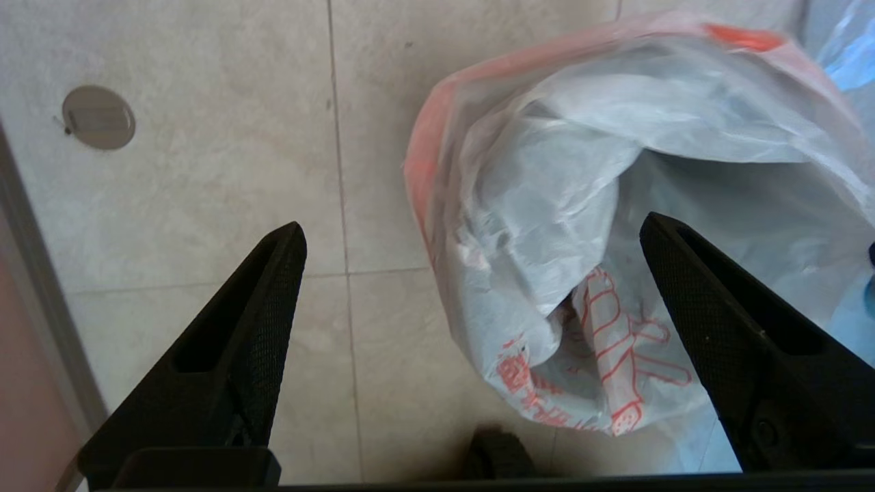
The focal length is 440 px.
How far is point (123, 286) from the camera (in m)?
0.49
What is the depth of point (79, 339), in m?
0.51
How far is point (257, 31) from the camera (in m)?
0.43
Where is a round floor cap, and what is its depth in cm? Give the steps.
Position in the image: (98, 117)
Edges: (85, 144), (112, 91)
Span in pixels = √((112 − 85)² + (144 − 91)²) = 59 px
Actual span ≈ 6.1 cm
Depth = focal length × actual span / span in pixels = 440 × 6.1 / 59 = 45.5 cm
